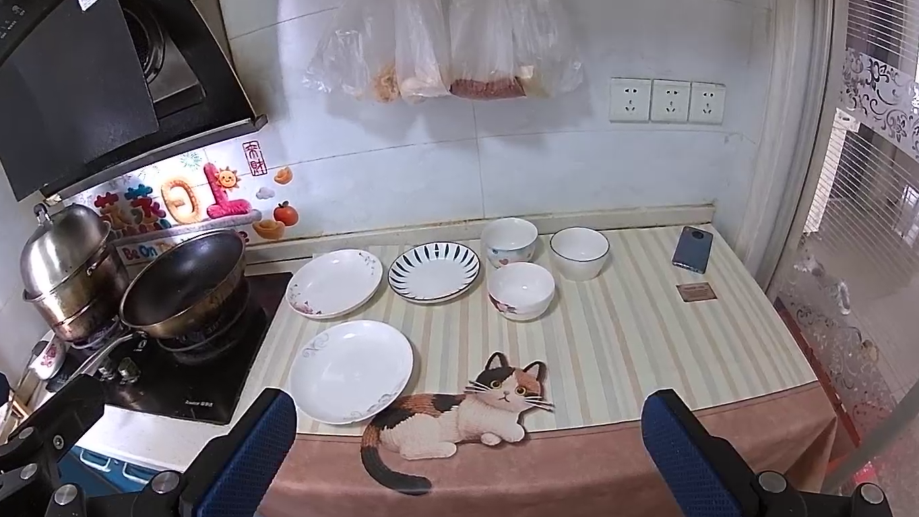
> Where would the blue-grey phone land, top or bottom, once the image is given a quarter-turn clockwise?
bottom
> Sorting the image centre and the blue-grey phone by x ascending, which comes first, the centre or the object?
the centre
